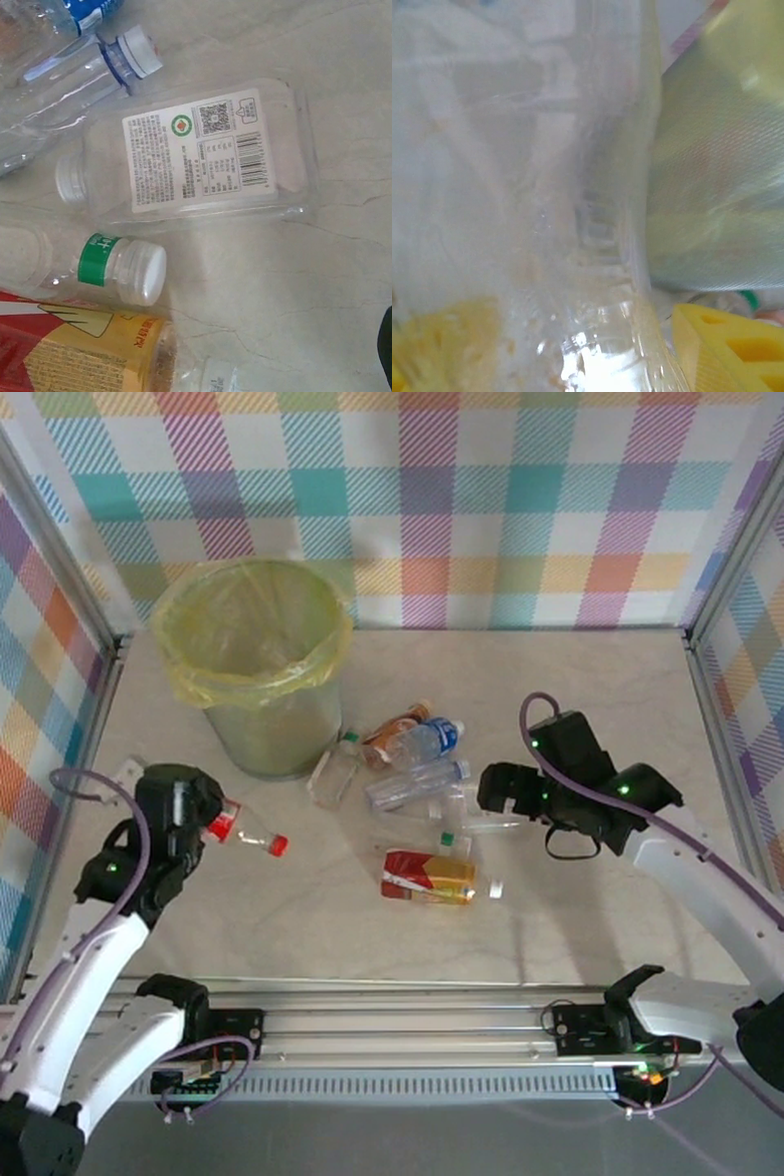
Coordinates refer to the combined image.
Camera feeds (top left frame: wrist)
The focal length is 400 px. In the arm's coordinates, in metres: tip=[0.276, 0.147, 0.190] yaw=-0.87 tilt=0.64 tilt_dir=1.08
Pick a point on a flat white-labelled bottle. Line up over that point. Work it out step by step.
Flat white-labelled bottle: at (197, 154)
Where the gripper would land: (254, 265)
Gap right in the image ≈ -0.026 m
Gap up in the image ≈ 0.068 m
Image right, in the arm's axes = (cos(yaw), sin(yaw)) = (cos(-0.87), sin(-0.87)) = (0.645, -0.764)
Image up, in the arm's axes = (-sin(yaw), cos(yaw)) = (0.764, 0.645)
Move = gap right × image right + gap up × image up = -0.026 × (0.645, -0.764) + 0.068 × (0.764, 0.645) = (0.035, 0.064) m
Target = tip + move = (0.276, 0.147) + (0.035, 0.064) = (0.311, 0.211) m
Distance to move = √(0.035² + 0.064²) = 0.073 m
Lined up already (within 0.02 m)? 0.073 ≥ 0.02, so no
